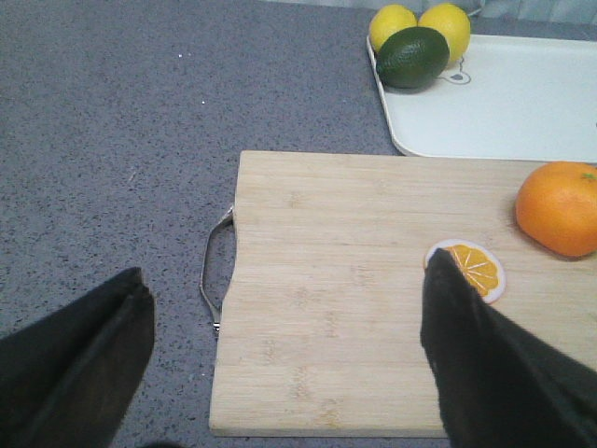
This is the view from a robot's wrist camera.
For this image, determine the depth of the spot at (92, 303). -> about 8.7 cm
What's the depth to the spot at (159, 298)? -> about 31.6 cm
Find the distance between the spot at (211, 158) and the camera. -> about 42.3 cm
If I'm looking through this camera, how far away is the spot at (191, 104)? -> about 48.3 cm
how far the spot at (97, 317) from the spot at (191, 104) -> about 42.4 cm
